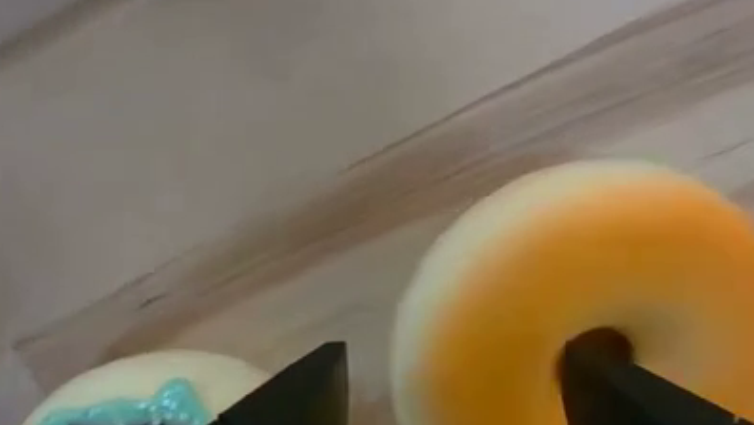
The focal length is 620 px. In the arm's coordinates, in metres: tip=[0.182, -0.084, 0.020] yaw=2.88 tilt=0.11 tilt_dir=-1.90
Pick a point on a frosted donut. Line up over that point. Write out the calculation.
Frosted donut: at (602, 242)
Spot straight below the gripper: (460, 362)
Error right in the picture ≈ 0.024 m
Error up in the picture ≈ 0.022 m
Picture right, in the arm's axes = (cos(yaw), sin(yaw)) = (cos(2.88), sin(2.88)) = (-0.966, 0.259)
Picture up, in the arm's axes = (-sin(yaw), cos(yaw)) = (-0.259, -0.966)
Move = error right × picture right + error up × picture up = 0.024 × (-0.966, 0.259) + 0.022 × (-0.259, -0.966) = (-0.029, -0.015) m
Goal = tip + move = (0.182, -0.084) + (-0.029, -0.015) = (0.153, -0.099) m
Length of the move = √((-0.029)² + (-0.015)²) = 0.033 m
Lined up to begin with (within 0.02 m)? 0.033 ≥ 0.02, so no
